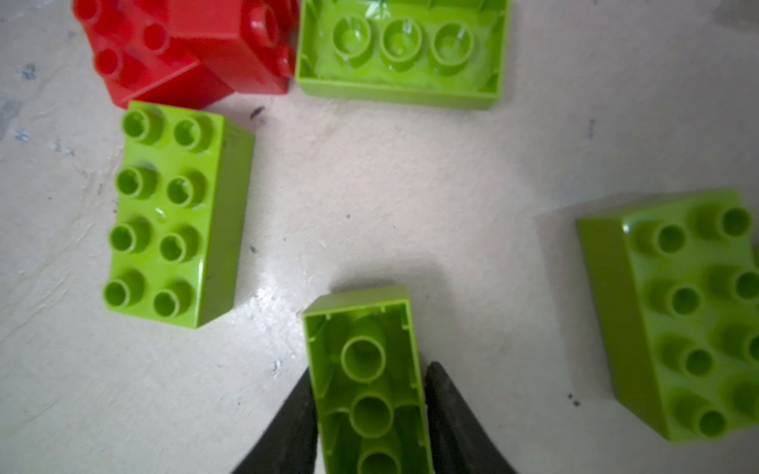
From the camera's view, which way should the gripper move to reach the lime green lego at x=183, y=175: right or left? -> Left.
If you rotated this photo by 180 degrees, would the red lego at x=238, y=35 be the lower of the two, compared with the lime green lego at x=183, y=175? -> Yes.
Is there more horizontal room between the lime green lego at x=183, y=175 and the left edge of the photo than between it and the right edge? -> No.
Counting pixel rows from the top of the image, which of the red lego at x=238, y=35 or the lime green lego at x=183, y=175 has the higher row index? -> The lime green lego.
